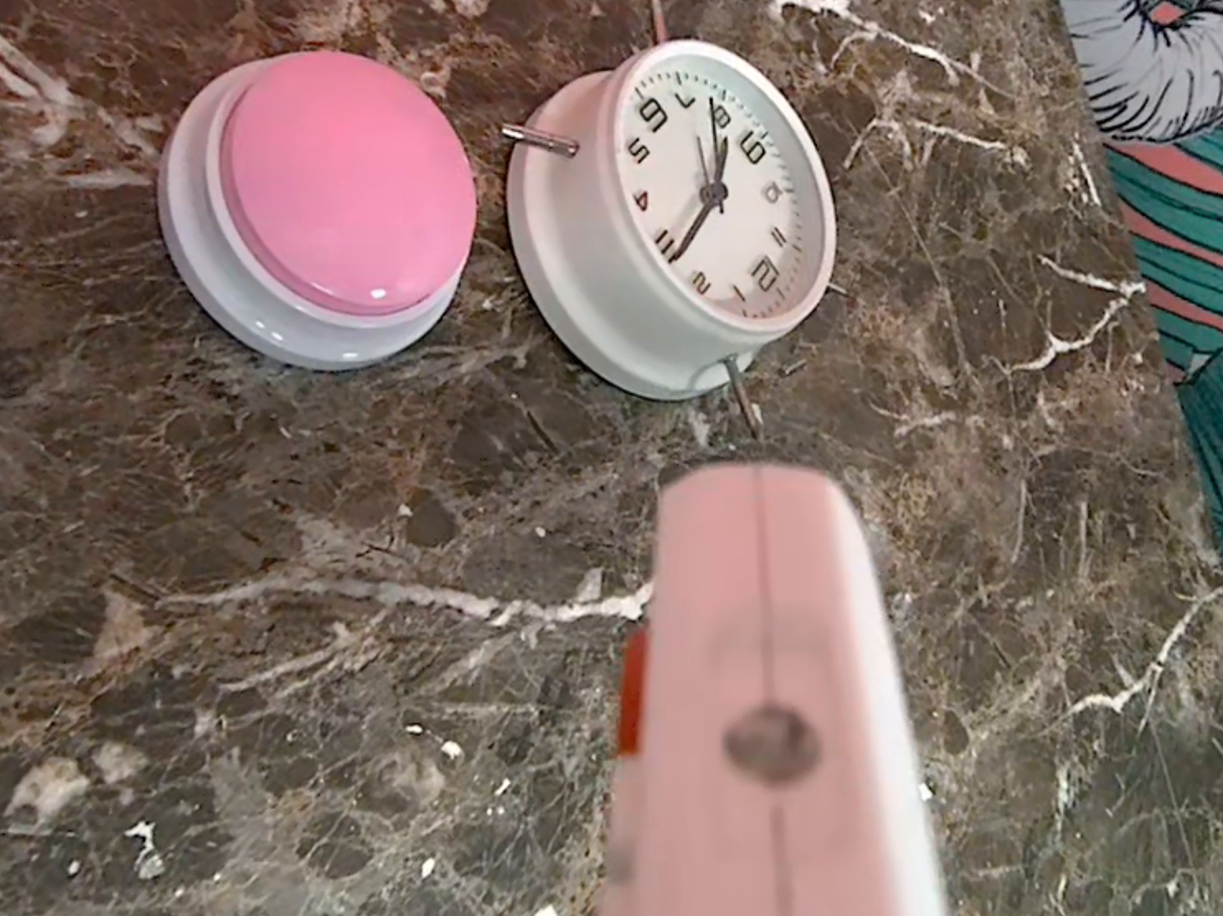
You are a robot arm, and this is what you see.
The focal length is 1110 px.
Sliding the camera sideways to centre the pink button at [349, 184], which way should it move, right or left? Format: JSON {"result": "left"}
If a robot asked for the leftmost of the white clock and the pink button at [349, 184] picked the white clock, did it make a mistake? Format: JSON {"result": "yes"}
